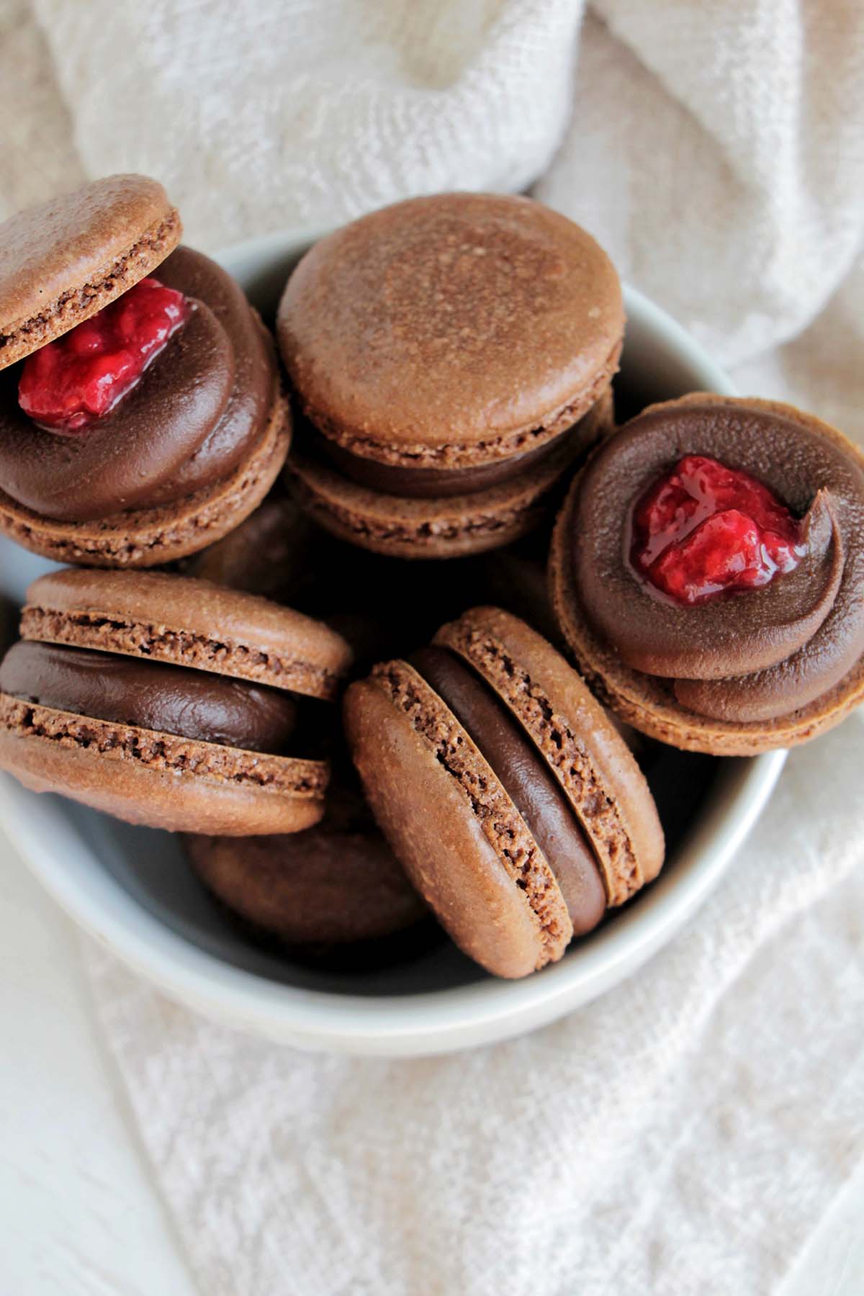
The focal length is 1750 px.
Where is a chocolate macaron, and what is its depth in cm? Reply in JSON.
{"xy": [446, 369], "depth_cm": 22.3}
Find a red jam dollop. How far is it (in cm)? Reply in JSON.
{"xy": [711, 531], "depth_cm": 21.4}
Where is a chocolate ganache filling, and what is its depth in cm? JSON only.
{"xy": [443, 474], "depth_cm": 22.9}
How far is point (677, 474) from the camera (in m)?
0.22
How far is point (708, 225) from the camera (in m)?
0.28
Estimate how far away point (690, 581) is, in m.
0.22
